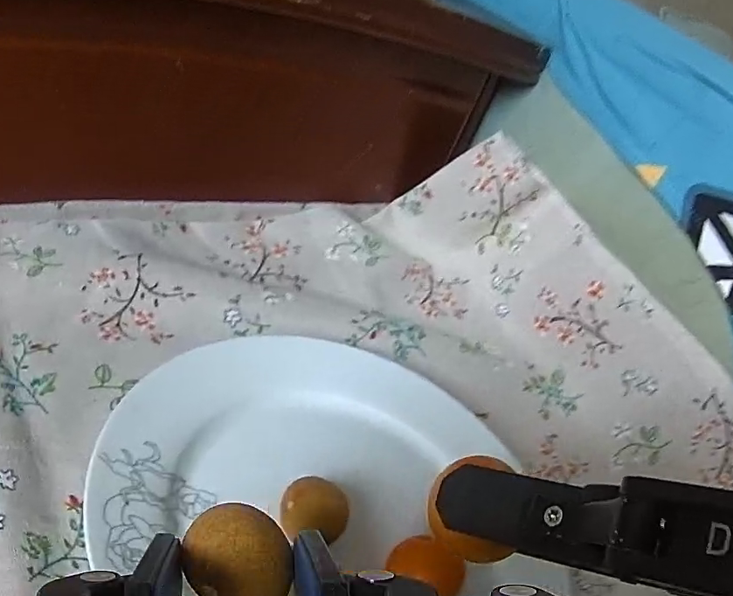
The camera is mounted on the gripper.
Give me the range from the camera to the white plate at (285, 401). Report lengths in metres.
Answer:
0.287 metres
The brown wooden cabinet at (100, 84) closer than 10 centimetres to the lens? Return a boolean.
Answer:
false
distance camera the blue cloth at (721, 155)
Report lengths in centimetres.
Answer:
32.9 centimetres
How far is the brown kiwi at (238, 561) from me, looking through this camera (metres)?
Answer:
0.137 metres
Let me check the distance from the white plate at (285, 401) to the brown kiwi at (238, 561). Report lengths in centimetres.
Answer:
15.0 centimetres
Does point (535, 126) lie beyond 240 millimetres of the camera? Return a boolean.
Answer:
true
